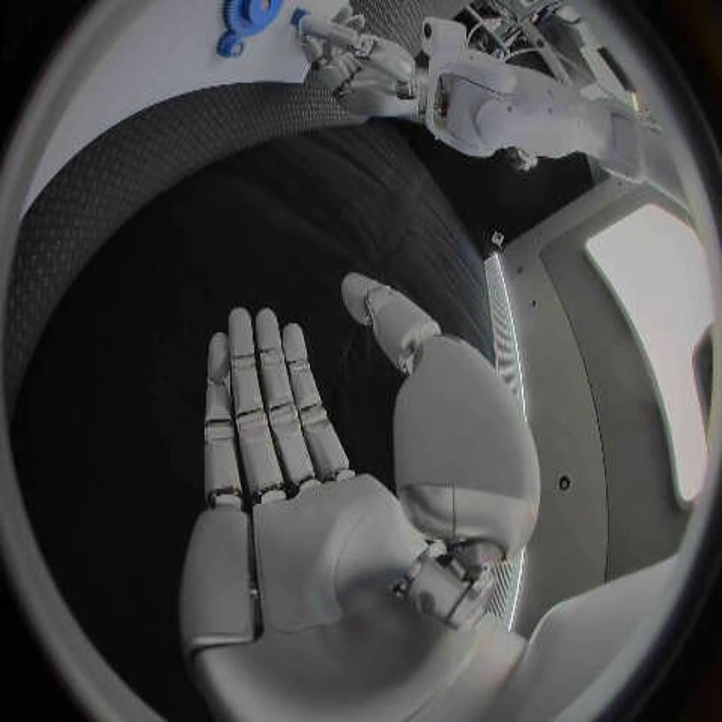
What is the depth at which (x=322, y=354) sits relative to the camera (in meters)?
0.667
